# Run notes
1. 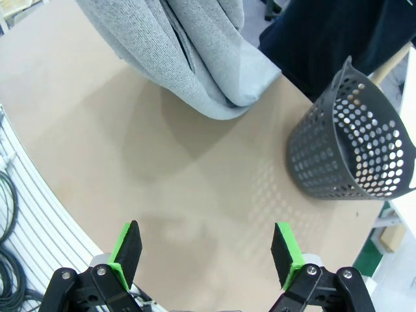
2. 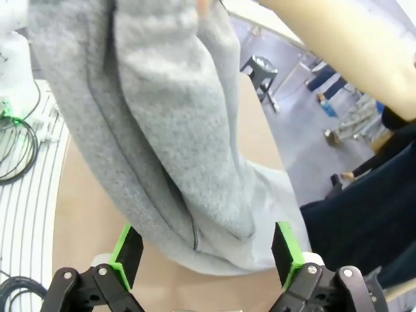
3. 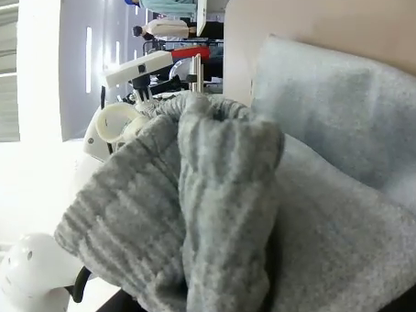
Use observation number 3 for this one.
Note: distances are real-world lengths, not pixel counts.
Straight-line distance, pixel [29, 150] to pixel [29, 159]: 0.127m.
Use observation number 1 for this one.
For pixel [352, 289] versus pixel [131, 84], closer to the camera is pixel [352, 289].
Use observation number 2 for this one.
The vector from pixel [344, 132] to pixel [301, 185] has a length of 1.119m.
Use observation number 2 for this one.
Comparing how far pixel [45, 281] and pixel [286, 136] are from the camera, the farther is pixel [286, 136].
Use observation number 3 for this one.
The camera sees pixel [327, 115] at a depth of 0.170m.
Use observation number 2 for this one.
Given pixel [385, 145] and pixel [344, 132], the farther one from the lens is pixel [344, 132].
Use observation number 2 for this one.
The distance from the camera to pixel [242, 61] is 2.982m.
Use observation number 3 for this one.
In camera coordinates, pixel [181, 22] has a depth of 4.791m.
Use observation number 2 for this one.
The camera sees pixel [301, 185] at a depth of 2.035m.
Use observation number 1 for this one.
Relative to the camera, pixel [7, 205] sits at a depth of 0.482m.
